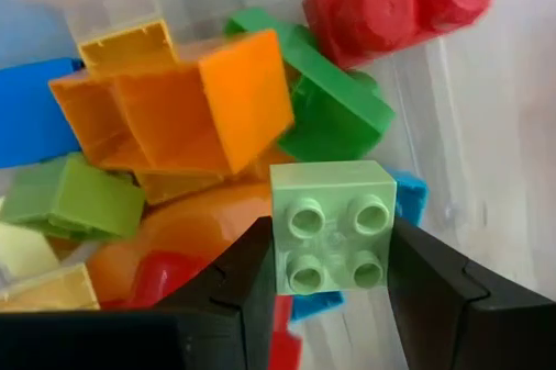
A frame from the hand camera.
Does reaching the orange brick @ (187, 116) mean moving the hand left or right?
I'd say left.

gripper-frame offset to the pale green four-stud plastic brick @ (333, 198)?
3 millimeters left, 19 millimeters up and 12 millimeters back from the fingertips.

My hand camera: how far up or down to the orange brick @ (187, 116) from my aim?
A correction of 36 millimeters up.

